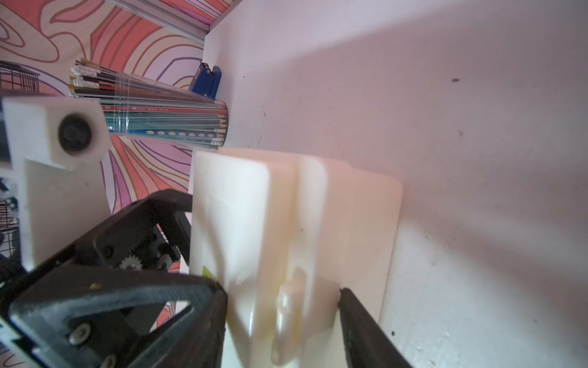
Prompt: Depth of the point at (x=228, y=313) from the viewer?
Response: 10.3 cm

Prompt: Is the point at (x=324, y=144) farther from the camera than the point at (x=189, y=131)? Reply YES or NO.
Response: NO

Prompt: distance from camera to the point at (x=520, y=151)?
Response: 9.0 cm

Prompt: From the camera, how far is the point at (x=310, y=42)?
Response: 20.2 cm

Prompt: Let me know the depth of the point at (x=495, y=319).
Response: 9.3 cm

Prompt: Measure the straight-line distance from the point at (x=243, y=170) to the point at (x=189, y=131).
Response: 28.2 cm

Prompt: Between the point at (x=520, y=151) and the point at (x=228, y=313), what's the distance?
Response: 15.2 cm

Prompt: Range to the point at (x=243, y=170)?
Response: 9.3 cm

